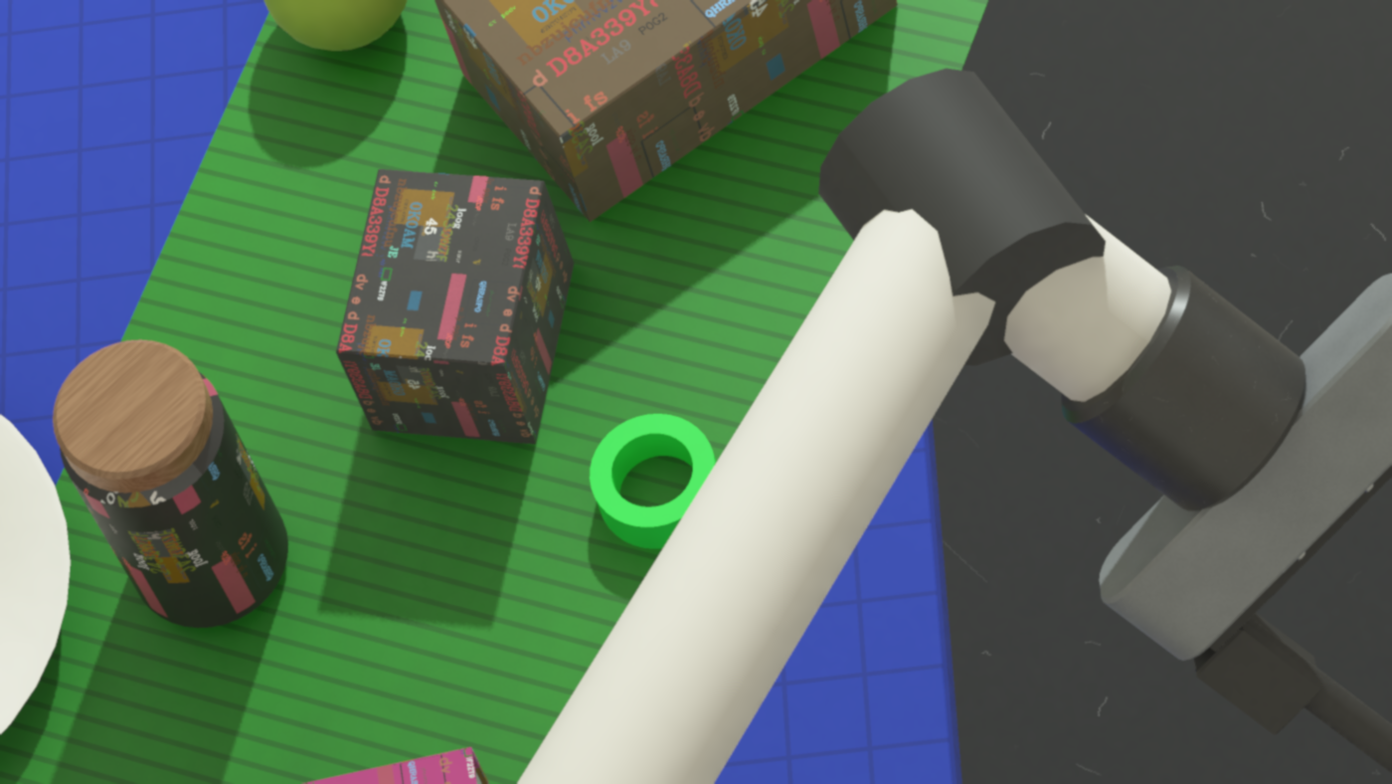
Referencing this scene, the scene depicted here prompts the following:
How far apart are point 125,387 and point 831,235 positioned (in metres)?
0.302

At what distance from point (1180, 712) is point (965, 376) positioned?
0.823 feet

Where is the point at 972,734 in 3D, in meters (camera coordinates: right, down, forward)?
(0.155, 0.192, 2.837)

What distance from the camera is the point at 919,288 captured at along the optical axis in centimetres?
163.1

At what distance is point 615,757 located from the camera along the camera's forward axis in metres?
1.534

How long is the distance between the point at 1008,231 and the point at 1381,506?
4.161 feet

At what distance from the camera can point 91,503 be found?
6.167ft

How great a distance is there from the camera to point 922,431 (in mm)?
1635

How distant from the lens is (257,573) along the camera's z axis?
6.373 feet

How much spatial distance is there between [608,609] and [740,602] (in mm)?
376

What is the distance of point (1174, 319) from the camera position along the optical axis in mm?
1670

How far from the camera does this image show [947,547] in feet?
9.496

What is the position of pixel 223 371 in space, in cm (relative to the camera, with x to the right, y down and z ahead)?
(-18.9, -0.8, 201.8)

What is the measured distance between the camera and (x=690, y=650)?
5.104 ft

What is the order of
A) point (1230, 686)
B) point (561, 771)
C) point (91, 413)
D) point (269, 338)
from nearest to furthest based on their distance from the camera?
point (561, 771)
point (1230, 686)
point (91, 413)
point (269, 338)

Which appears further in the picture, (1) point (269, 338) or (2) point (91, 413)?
(1) point (269, 338)

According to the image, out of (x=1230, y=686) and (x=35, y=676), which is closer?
(x=1230, y=686)
